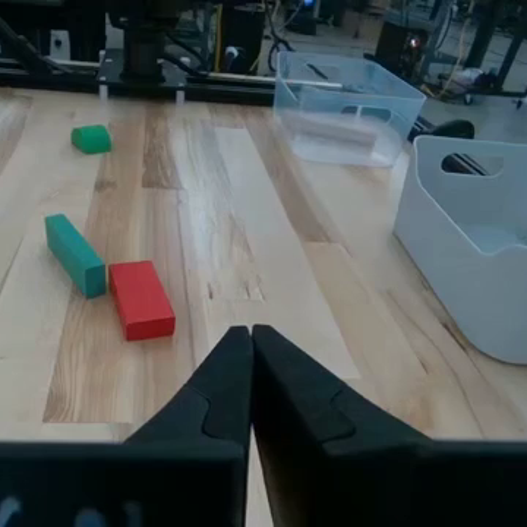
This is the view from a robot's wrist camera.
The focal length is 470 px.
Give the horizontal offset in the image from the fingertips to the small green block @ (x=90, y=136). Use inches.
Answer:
Left by 5.3 in.
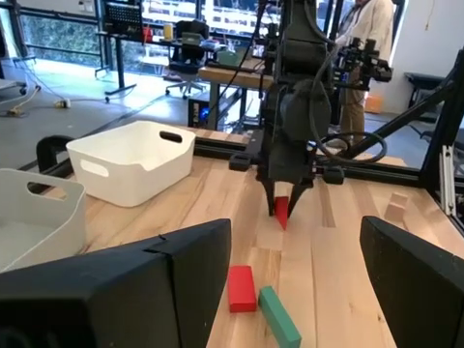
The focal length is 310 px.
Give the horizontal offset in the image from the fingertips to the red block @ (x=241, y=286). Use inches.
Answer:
Left by 1.6 in.
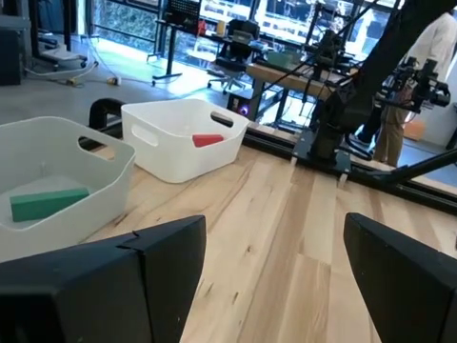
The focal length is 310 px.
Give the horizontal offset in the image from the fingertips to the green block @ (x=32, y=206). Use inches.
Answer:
Left by 9.2 in.
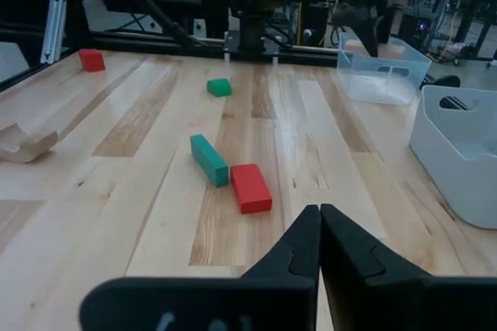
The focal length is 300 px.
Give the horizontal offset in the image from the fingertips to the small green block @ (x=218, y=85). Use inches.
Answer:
Left by 5.3 in.
